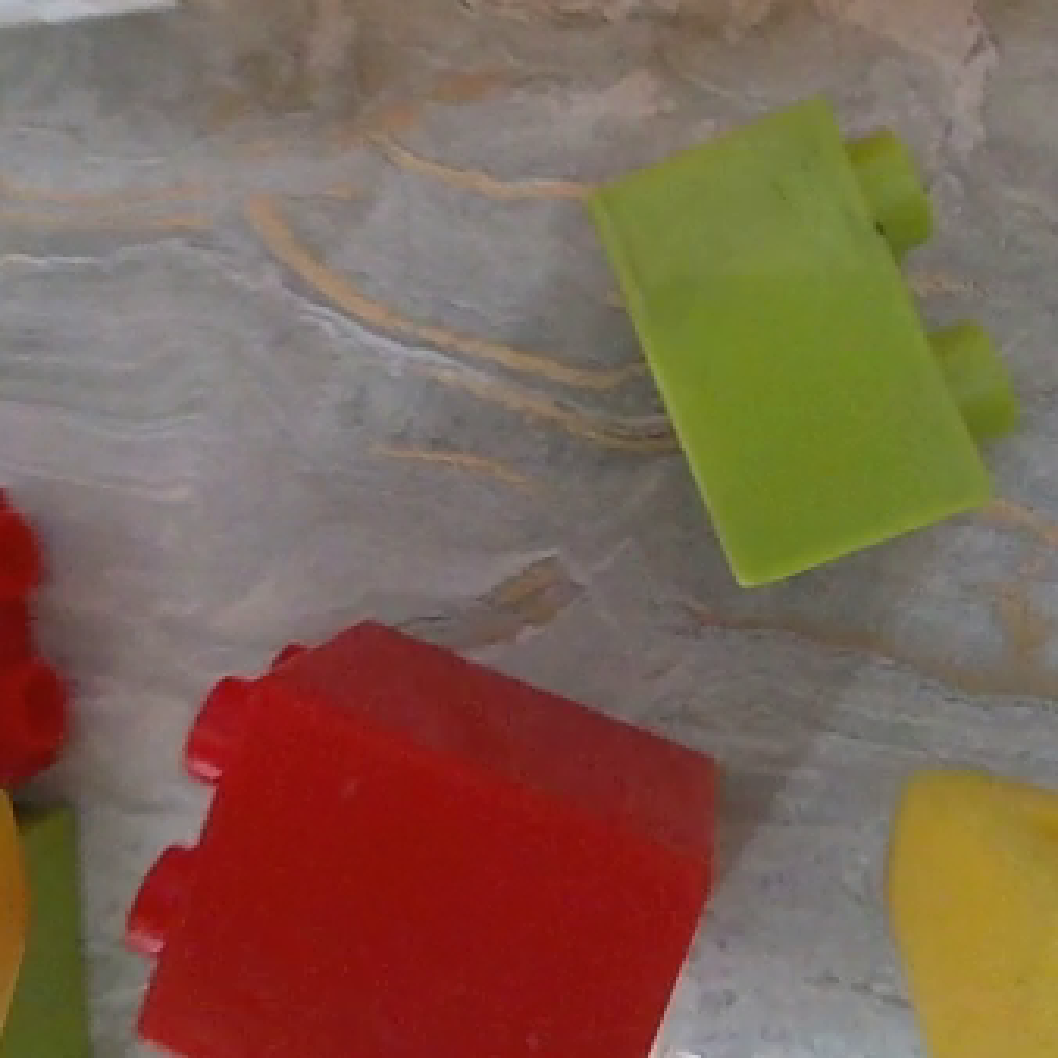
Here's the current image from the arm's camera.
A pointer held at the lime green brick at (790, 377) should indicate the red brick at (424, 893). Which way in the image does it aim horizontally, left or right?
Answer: Left.
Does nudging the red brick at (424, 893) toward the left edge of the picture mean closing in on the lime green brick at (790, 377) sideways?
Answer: No.
